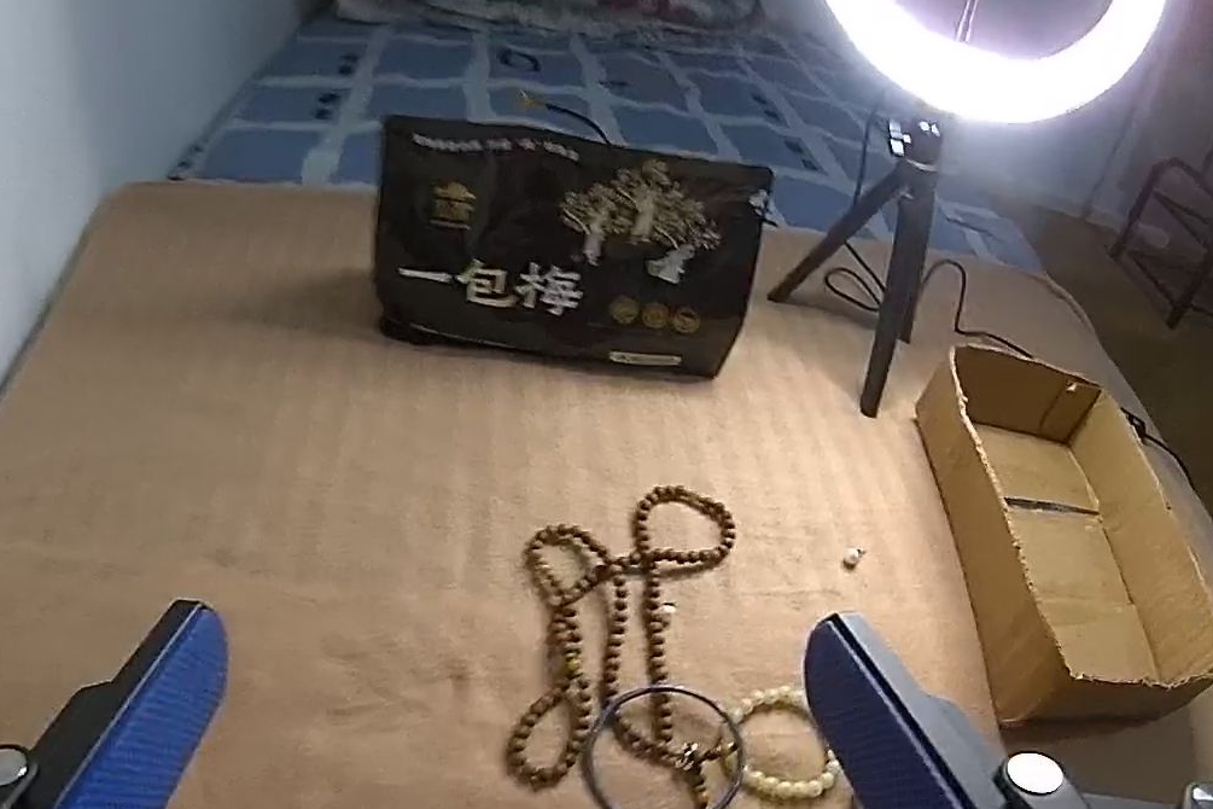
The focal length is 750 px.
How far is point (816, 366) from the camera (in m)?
0.513
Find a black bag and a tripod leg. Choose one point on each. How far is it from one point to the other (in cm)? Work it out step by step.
Black bag: at (542, 242), depth ~ 44.2 cm
Tripod leg: at (917, 209), depth ~ 43.6 cm
Difference in the image plane ~ 25.8 cm
Depth difference = 44.2 - 43.6 = 0.6 cm
Distance = sqrt(difference in the image plane**2 + depth difference**2) = sqrt(25.8**2 + 0.6**2) = 25.8 cm
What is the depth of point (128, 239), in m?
0.523
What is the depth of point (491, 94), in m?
0.840
